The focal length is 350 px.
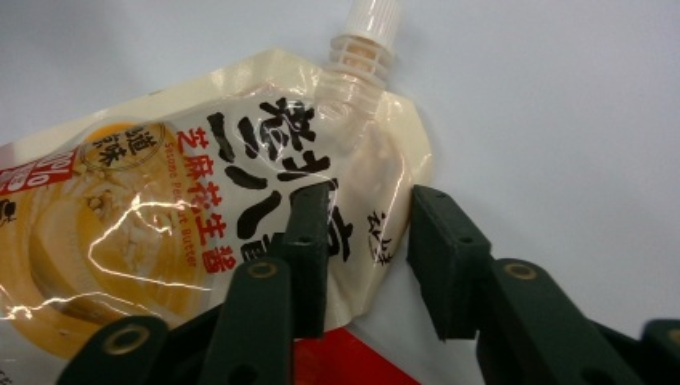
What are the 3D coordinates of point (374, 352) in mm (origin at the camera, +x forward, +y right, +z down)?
(99, 10, 46)

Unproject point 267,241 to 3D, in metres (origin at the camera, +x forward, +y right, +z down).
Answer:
(0.086, -0.018, 0.012)

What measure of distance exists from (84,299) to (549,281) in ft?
0.343

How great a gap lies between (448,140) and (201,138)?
0.081 metres

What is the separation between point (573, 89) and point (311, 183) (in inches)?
3.98

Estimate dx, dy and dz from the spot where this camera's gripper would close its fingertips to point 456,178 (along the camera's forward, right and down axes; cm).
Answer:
(0.3, 3.0, -1.1)

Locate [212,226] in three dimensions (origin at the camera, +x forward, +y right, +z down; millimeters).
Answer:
(97, -36, 10)

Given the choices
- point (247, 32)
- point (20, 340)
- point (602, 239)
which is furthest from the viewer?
point (247, 32)

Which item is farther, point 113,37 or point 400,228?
point 113,37

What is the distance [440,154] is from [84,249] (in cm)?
10.8

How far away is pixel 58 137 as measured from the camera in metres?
0.124

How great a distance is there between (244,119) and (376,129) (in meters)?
0.039

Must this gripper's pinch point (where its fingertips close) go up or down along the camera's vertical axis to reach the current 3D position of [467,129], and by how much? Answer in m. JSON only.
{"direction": "up", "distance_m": 0.028}

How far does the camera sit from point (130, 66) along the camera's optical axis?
13.3cm

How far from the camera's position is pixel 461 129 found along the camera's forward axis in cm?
12.0

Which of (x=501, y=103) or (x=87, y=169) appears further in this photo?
(x=501, y=103)

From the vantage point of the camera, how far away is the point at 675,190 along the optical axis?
0.365 feet

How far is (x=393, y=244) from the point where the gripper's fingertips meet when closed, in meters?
0.023

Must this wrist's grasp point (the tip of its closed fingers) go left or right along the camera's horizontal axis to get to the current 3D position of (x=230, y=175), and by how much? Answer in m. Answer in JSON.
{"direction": "left", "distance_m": 0.042}

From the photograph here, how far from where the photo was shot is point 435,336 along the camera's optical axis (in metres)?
0.102

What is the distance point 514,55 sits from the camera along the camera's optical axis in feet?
0.419

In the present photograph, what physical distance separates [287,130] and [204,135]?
2.7cm

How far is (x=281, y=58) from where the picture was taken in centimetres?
10.2

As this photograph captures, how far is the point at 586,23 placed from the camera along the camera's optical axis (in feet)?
0.427

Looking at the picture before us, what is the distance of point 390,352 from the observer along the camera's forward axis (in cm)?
10.1

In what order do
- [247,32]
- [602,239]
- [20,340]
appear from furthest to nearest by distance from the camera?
[247,32] → [602,239] → [20,340]
